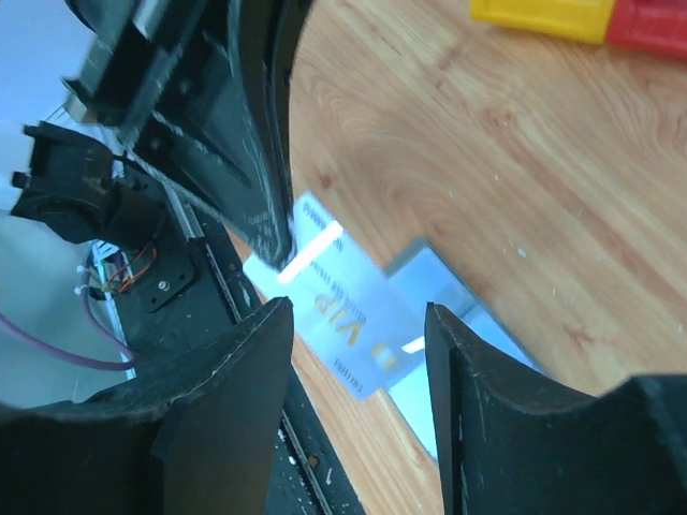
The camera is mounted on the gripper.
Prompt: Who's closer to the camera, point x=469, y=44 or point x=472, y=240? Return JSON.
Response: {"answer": "point x=472, y=240"}

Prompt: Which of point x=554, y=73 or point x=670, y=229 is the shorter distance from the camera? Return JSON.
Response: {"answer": "point x=670, y=229"}

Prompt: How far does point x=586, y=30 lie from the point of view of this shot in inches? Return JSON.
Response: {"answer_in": 13.7}

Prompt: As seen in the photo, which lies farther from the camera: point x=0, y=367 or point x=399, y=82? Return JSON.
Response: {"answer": "point x=0, y=367"}

